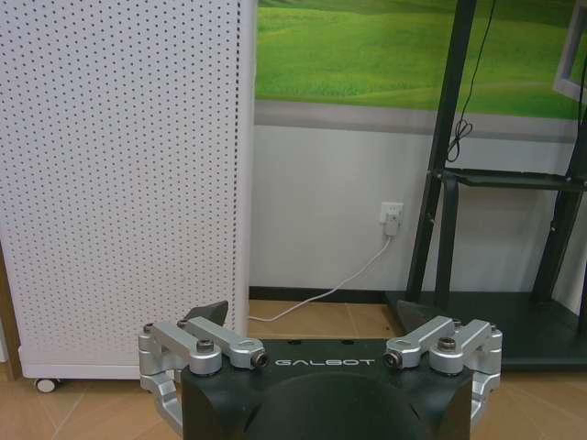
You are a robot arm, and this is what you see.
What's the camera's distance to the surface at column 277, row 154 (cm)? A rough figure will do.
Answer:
129 centimetres.
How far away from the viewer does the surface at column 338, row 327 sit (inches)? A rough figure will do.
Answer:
52 inches.
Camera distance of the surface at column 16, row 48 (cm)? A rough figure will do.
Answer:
69 centimetres.
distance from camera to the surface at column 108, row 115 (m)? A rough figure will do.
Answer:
0.74 metres.
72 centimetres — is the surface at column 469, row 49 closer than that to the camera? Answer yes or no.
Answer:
No.
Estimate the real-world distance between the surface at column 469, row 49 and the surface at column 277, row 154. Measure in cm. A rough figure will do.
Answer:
74 centimetres.
